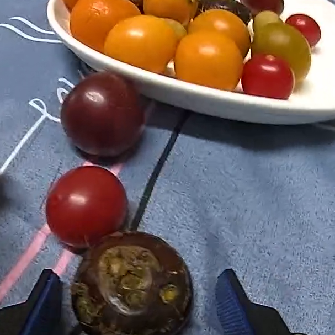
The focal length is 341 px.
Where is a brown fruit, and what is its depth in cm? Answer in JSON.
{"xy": [130, 292], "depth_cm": 10.3}
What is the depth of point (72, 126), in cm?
14.9
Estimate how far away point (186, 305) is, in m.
0.107
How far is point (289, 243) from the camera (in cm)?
13.4
